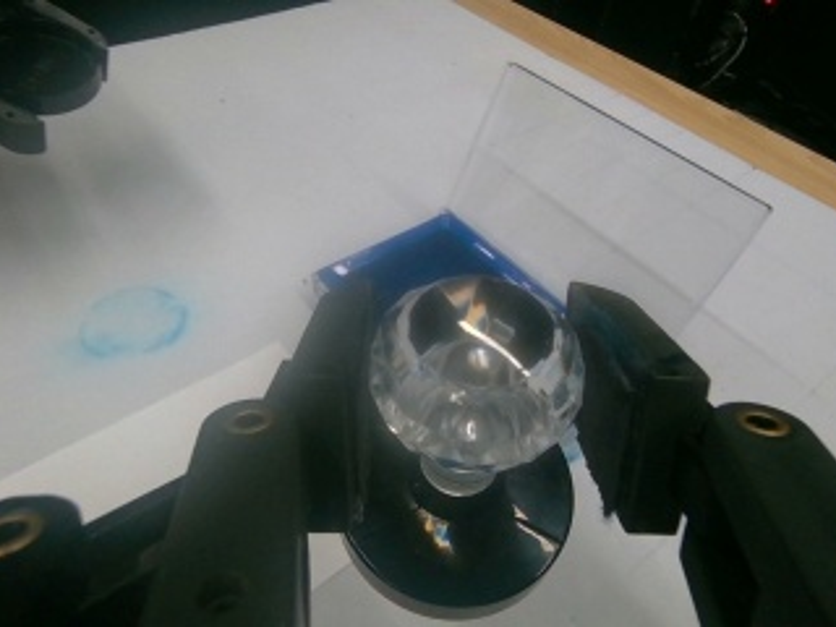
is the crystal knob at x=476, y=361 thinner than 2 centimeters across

no

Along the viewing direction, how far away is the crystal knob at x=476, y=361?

0.083 meters

